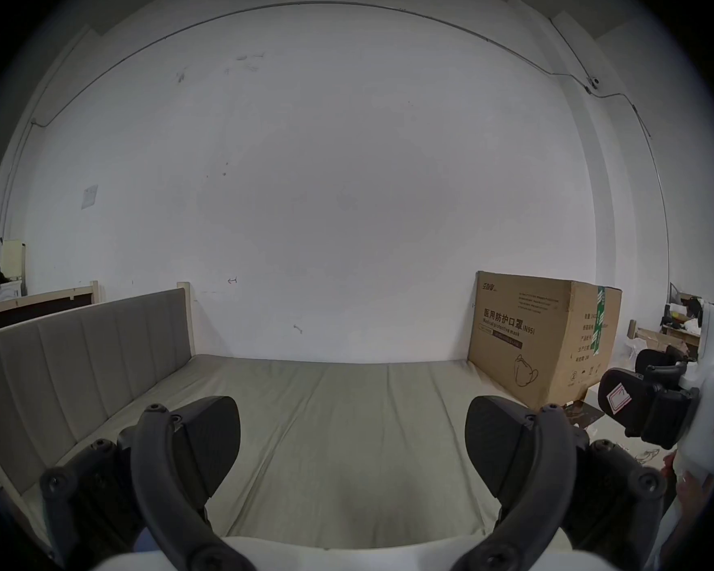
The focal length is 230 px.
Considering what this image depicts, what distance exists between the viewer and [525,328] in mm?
765

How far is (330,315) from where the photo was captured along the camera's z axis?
1.082 metres

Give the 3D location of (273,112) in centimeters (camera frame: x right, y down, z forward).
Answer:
(-44.0, -93.6, 95.9)

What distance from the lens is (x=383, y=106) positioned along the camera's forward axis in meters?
1.011

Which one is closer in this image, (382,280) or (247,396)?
(247,396)

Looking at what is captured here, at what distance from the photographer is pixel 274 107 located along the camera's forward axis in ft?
3.138

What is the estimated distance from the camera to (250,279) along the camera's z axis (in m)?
1.032

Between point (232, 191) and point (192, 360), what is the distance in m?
0.872

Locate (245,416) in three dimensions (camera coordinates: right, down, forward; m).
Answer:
(-0.344, 0.404, 0.585)

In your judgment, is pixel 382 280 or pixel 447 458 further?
pixel 382 280

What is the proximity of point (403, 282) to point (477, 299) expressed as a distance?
44.1 centimetres

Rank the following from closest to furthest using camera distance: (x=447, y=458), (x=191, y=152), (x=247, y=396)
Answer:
(x=447, y=458) < (x=247, y=396) < (x=191, y=152)

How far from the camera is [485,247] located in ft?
3.704

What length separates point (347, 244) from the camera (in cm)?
106.2

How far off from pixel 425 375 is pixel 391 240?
651mm

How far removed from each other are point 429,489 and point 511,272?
3.968ft

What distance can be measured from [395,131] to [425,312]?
0.962 m

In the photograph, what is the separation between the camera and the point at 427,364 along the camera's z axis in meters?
1.100

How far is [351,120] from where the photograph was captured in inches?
39.57

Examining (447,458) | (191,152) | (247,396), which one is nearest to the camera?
(447,458)

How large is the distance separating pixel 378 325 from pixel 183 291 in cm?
99.9

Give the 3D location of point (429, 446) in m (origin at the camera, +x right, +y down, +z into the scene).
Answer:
(0.199, 0.435, 0.506)
